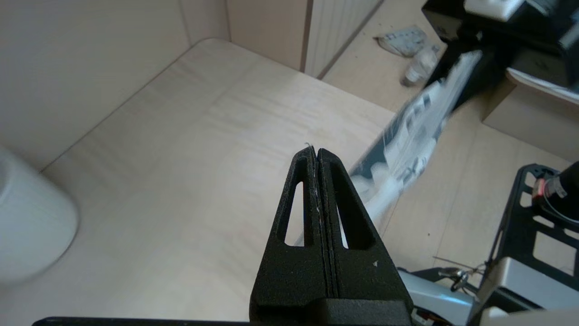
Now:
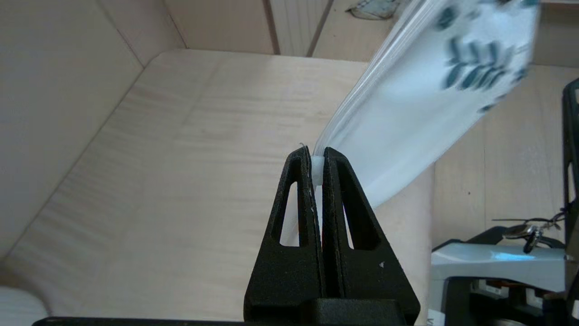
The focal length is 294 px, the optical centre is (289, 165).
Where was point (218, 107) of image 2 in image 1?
[244, 100]
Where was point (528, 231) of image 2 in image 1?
[458, 273]
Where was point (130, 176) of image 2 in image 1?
[160, 133]
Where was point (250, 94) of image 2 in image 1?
[272, 97]
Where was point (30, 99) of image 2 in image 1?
[107, 52]
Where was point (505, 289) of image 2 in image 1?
[431, 321]
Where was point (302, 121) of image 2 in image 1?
[306, 132]
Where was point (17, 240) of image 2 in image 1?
[60, 156]
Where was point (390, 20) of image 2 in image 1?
[409, 60]
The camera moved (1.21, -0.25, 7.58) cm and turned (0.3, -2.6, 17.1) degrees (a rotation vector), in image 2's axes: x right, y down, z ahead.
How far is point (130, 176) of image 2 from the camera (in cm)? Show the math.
Same point in image 1: (160, 133)
Lens distortion: small
Without the rotation = (160, 133) rotated by (-0.3, 2.6, -17.1) degrees = (172, 172)
Parallax in x = 172 − 130 = 42 px
Pixels from centre = 172 − 289 = -117 px
Depth = (focal length × move right − pixels from centre × move ahead) / parallax = (294 × 1.21 − (-117) × 7.58) / 42 = (355.74 − (-886.86)) / 42 = 1242.6 / 42 = 29.6 cm
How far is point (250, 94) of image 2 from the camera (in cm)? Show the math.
Same point in image 1: (272, 97)
Lens distortion: small
Without the rotation = (272, 97) rotated by (-0.3, 2.6, -17.1) degrees = (266, 105)
Parallax in x = 266 − 250 = 16 px
Pixels from centre = 266 − 289 = -23 px
Depth = (focal length × move right − pixels from centre × move ahead) / parallax = (294 × 1.21 − (-23) × 7.58) / 16 = (355.74 − (-174.34)) / 16 = 530.08 / 16 = 33.1 cm
